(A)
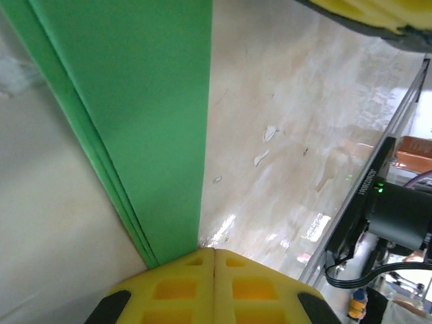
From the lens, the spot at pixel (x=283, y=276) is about 2.8 inches away.
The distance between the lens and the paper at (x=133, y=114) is 2.1 inches.
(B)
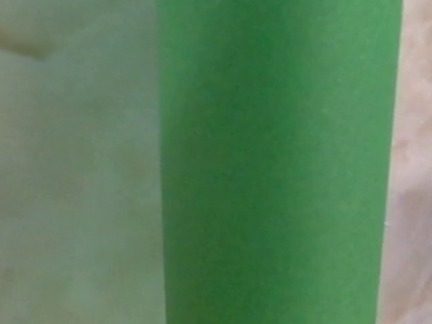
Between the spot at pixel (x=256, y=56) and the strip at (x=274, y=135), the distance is 0.4 inches.
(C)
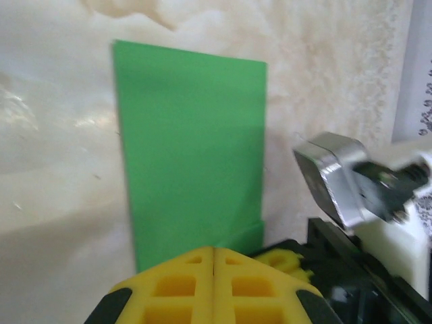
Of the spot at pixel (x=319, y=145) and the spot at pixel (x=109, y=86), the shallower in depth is the spot at pixel (x=109, y=86).
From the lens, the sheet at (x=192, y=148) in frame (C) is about 5.1 inches away.
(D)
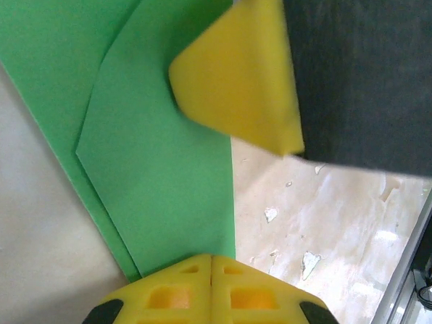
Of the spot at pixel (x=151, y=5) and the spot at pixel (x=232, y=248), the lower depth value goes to the spot at pixel (x=151, y=5).
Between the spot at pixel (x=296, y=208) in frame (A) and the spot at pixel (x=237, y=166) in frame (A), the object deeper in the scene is the spot at pixel (x=296, y=208) in frame (A).
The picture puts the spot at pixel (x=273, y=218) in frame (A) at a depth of 5.2 inches.
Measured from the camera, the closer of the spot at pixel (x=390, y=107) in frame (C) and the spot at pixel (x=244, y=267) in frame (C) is the spot at pixel (x=244, y=267) in frame (C).
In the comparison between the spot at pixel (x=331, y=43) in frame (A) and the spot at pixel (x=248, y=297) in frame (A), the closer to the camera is the spot at pixel (x=248, y=297) in frame (A).
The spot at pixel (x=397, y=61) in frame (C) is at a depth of 18.5 inches.
